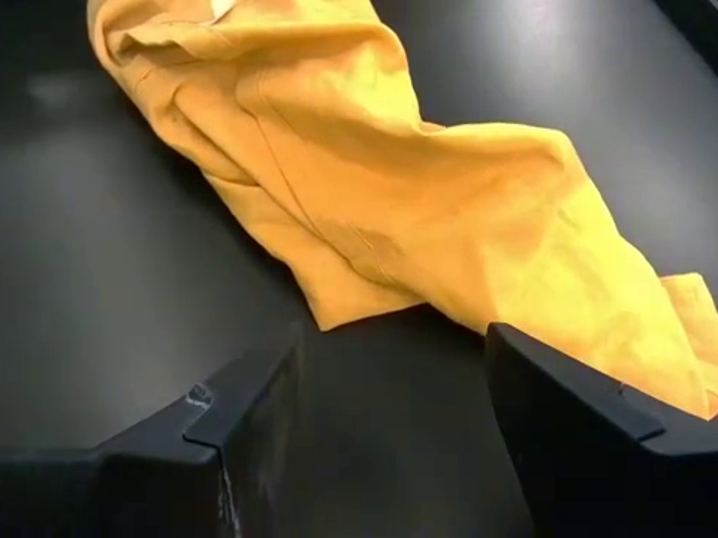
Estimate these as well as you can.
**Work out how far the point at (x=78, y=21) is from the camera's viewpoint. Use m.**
0.270

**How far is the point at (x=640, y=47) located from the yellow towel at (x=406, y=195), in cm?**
25.4

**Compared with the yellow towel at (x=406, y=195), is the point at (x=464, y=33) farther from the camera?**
Yes

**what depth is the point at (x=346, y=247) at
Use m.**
0.226

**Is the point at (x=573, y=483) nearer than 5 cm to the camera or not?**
No

